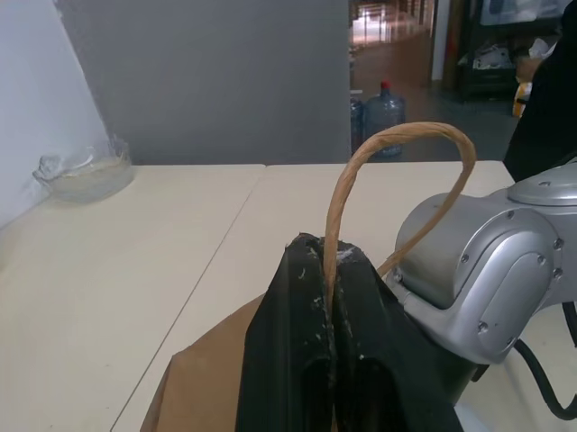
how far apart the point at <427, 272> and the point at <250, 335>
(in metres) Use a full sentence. The point at <250, 335> lies at a distance from the point at <427, 272> of about 0.114m.
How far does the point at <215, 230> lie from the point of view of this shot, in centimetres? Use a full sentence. In this image, the depth of the point at <215, 230> is roughly 49.1cm.
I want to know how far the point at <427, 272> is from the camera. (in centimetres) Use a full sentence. From the viewpoint of this photo, the point at <427, 272> is 15.8cm away.
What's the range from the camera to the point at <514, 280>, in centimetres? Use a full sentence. From the lens, the point at <514, 280> is about 14.8cm away.
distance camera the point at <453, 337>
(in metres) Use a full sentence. From the lens, the point at <453, 337> is about 0.145m away.
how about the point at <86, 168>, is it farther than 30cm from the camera yep
